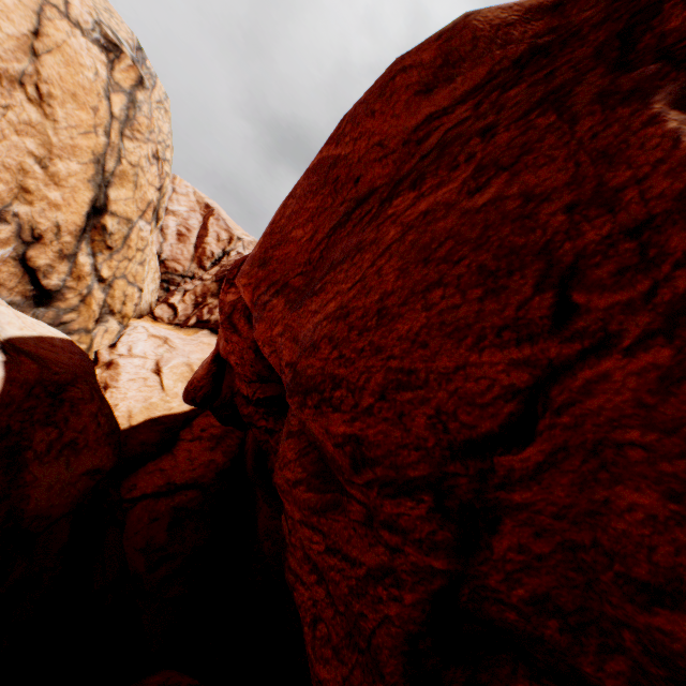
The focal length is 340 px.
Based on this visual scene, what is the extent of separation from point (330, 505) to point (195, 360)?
21.5 meters

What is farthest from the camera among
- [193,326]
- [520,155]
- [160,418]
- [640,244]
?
[193,326]

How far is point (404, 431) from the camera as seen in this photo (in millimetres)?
3254

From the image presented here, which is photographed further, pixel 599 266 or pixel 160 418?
pixel 160 418

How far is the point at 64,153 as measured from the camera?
51.5ft

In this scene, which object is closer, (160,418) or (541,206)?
(541,206)

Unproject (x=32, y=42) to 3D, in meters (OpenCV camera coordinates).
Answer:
(-11.94, -11.57, 13.20)

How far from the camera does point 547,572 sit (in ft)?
9.09

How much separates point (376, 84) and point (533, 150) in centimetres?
259

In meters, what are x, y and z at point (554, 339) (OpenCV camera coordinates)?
(1.61, -0.03, 2.61)

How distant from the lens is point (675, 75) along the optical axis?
2.85 metres

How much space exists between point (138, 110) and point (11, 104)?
6.96 metres

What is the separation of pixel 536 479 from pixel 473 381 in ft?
2.88

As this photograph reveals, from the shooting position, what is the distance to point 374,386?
338 centimetres

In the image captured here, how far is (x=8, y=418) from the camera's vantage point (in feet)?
17.0

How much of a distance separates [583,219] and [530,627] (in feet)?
11.1

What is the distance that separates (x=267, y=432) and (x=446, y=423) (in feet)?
27.4

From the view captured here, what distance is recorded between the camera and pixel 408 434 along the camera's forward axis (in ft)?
10.6

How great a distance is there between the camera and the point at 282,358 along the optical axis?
5086 mm

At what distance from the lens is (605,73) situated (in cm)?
339

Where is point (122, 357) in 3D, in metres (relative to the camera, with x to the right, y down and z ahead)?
(-13.38, 0.88, 20.83)

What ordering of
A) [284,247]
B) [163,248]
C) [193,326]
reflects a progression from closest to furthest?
[284,247], [193,326], [163,248]

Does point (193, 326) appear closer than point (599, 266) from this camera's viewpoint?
No
